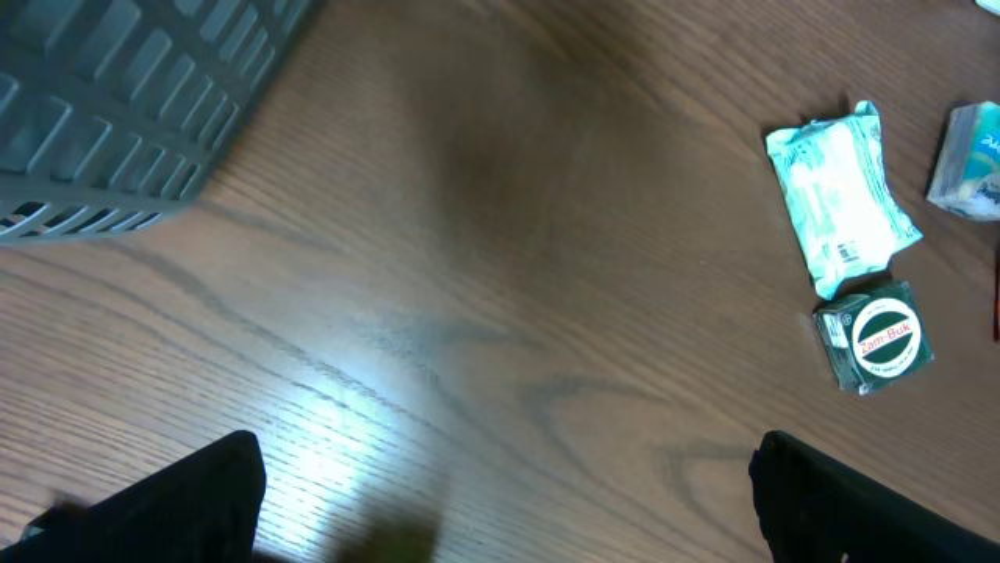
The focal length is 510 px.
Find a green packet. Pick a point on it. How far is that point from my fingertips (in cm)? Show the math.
Where the fingertips would meet: at (498, 462), depth ≈ 9.5 cm
Green packet: at (869, 326), depth ≈ 35.2 cm
Forward = object depth − fingertip depth = 35.2 − 9.5 = 25.7 cm
Right of the fingertips ≈ 25.7 cm
Down from the fingertips ≈ -0.3 cm
Straight-line distance = √(forward² + right² + down²) = √(25.7² + 25.7² + (-0.3)²) = 36.3 cm
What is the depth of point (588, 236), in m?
0.345
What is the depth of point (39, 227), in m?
0.186
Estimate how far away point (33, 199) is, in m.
0.167
